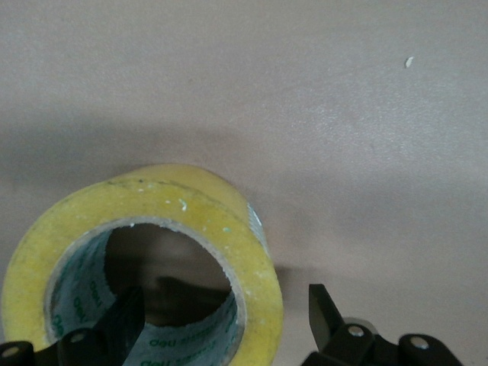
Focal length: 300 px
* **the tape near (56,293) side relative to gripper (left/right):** Left
